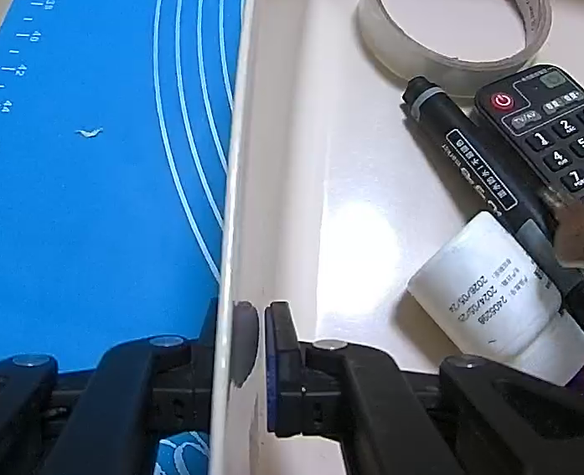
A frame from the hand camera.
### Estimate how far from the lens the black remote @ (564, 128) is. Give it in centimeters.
22.1 cm

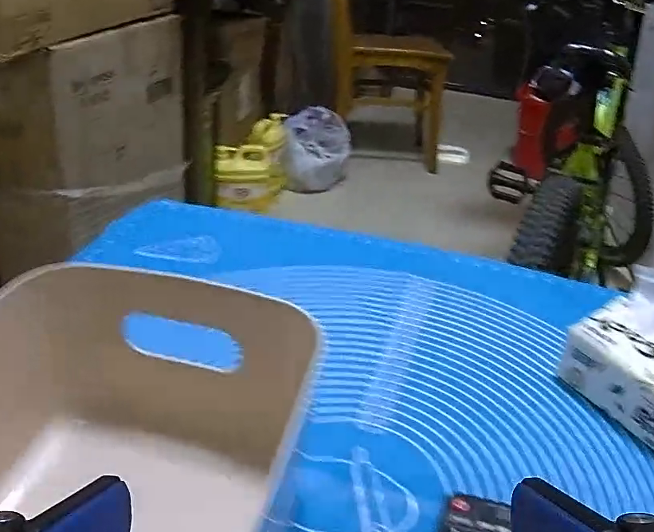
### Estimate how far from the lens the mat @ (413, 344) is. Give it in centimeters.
48.7 cm

